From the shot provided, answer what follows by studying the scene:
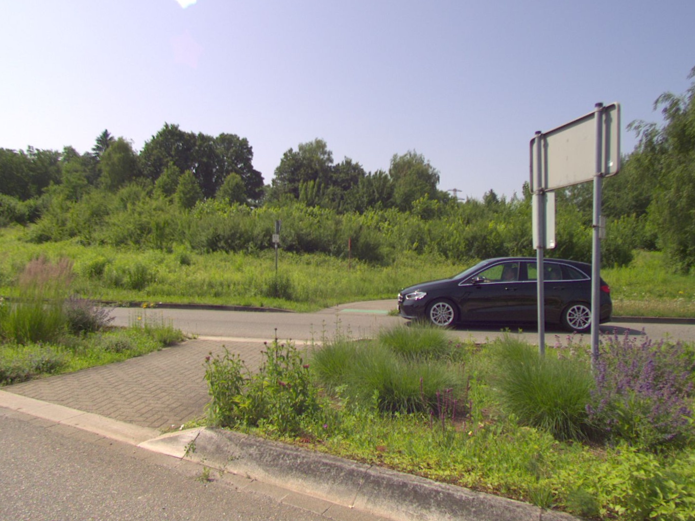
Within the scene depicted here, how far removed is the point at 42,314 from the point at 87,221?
103ft

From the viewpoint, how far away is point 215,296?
1631 centimetres

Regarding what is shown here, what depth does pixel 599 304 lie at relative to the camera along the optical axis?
5848 mm

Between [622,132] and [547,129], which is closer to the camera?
[622,132]

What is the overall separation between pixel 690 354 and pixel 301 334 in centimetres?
593

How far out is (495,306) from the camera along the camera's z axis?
10.6 meters

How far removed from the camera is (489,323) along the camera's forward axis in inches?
427

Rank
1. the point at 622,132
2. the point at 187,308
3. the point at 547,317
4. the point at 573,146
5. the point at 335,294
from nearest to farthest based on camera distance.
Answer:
the point at 622,132 → the point at 573,146 → the point at 547,317 → the point at 187,308 → the point at 335,294

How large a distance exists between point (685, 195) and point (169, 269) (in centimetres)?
2546

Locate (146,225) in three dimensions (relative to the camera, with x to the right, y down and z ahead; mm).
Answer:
(-12442, -2101, 30722)

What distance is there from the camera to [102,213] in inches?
1434

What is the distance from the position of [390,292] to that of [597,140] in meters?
14.8

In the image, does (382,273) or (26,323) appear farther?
(382,273)

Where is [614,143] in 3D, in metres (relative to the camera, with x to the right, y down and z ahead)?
(2.86, -1.23, 5.67)

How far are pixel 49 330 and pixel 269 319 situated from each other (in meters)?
5.31

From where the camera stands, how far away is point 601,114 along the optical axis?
5779mm

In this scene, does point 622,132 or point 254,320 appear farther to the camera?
point 254,320

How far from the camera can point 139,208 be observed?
1236 inches

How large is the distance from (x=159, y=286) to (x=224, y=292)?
236 centimetres

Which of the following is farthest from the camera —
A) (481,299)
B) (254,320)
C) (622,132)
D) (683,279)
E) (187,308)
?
(683,279)

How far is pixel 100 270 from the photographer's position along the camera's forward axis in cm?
1864

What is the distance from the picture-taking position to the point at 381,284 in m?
21.5

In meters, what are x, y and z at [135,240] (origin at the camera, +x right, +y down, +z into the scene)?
(-12.95, -1.20, 30.32)
